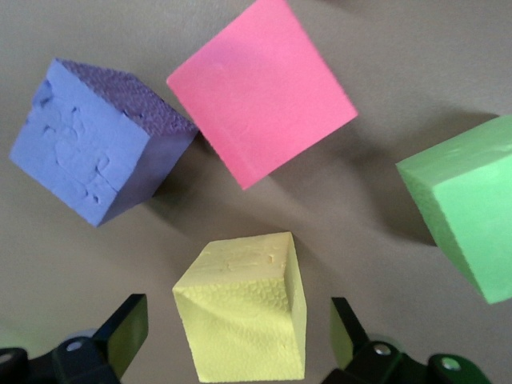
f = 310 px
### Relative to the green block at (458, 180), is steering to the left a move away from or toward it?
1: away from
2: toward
1

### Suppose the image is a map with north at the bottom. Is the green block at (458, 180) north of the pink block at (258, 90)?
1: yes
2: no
1

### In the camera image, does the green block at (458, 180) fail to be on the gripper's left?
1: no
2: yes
2

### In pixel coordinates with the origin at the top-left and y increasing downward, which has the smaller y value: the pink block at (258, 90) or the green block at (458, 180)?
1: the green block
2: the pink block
2

